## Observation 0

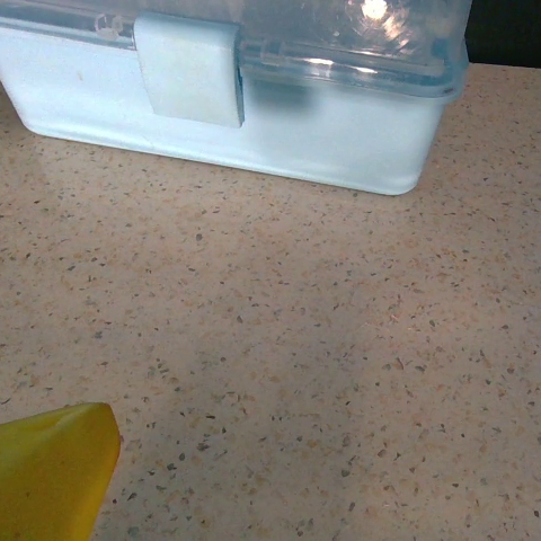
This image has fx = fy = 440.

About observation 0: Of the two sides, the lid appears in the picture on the right.
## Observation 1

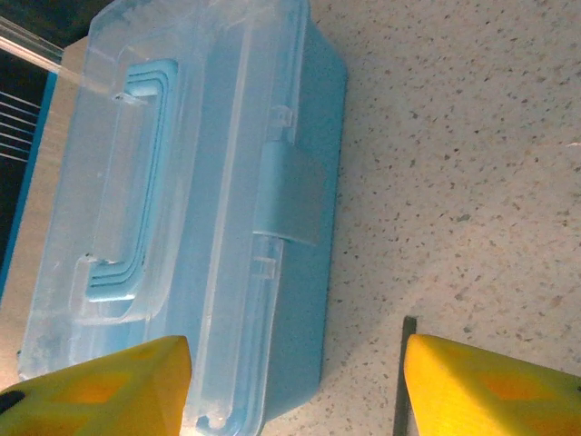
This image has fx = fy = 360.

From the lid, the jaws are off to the right as seen in the photo.
